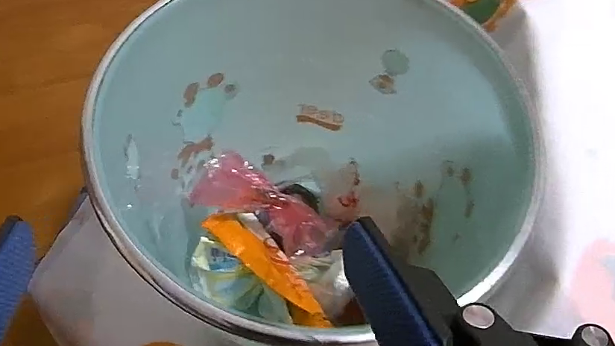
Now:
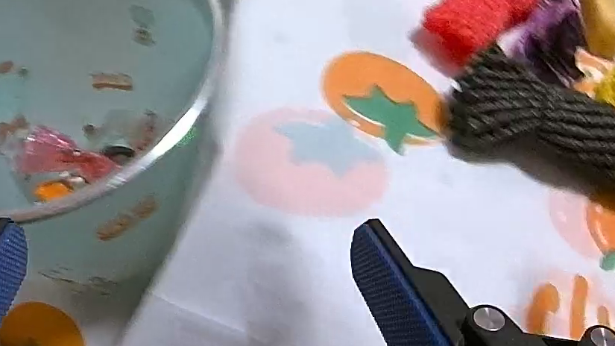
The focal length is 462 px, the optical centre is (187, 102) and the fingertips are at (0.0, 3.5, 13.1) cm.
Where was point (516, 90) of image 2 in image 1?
out of view
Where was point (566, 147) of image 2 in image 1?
out of view
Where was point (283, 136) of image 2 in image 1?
[606, 271]
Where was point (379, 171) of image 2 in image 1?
out of view
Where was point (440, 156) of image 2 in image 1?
out of view
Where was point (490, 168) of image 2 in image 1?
out of view
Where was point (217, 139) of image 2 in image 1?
[554, 269]
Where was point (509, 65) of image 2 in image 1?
out of view
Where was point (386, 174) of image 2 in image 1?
out of view
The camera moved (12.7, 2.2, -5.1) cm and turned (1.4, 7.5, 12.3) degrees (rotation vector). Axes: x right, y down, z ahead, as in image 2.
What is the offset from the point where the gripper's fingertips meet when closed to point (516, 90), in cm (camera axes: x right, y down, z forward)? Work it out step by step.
In image 1: out of view, so can't triangulate
Depth: about 17.0 cm
Right of the camera: about 14.9 cm
Down from the camera: about -0.5 cm
From the fingertips = (right, down, depth) - fingertips = (14.9, -0.5, 17.0) - (0.0, 3.5, 13.1) = (14.9, -4.0, 3.9) cm
Between the fingers? no
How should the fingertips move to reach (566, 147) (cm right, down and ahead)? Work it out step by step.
In image 1: out of view, so can't triangulate
Depth: about 15.8 cm
Right of the camera: about 17.5 cm
Down from the camera: about 2.1 cm
From the fingertips = (right, down, depth) - fingertips = (17.5, 2.1, 15.8) - (0.0, 3.5, 13.1) = (17.5, -1.4, 2.7) cm
Between the fingers? no
